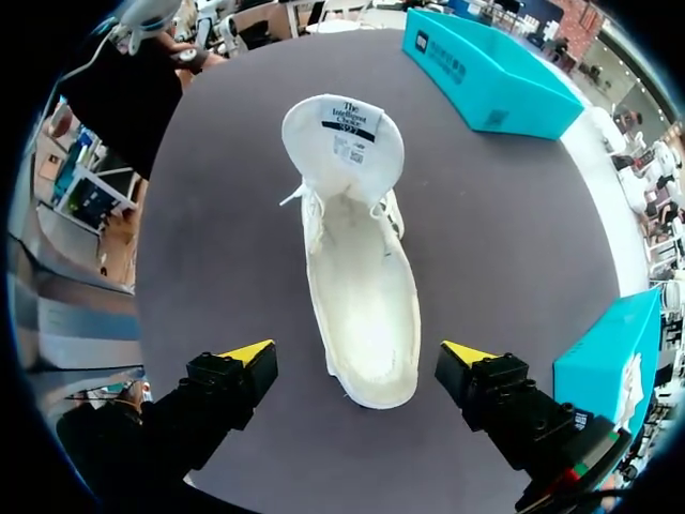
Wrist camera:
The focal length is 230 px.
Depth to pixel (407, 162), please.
29.2 cm

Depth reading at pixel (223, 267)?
25.5 cm

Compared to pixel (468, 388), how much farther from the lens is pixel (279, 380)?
15.6 cm

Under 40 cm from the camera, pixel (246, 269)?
yes

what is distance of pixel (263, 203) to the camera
27.5 cm

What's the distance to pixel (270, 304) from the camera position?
24.5 cm

